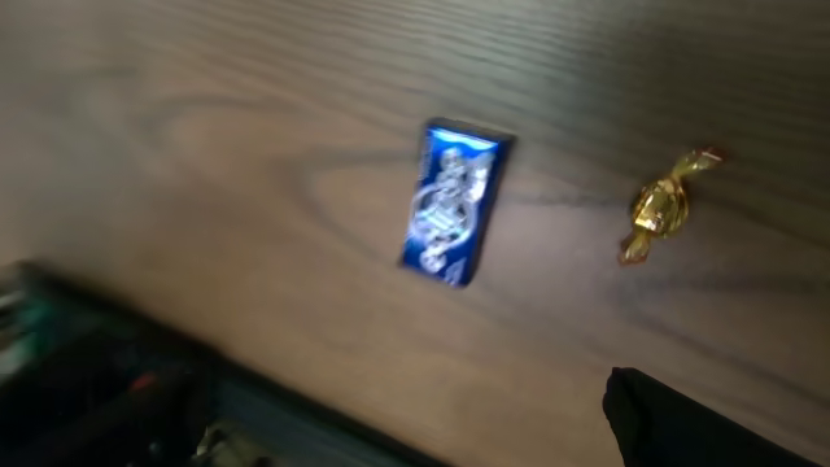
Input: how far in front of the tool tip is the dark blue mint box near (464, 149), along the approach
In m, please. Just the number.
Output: 0.119
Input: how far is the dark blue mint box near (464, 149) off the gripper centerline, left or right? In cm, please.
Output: right: 2.1
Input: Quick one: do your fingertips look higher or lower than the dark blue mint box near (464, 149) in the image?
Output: lower
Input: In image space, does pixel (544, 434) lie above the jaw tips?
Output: no
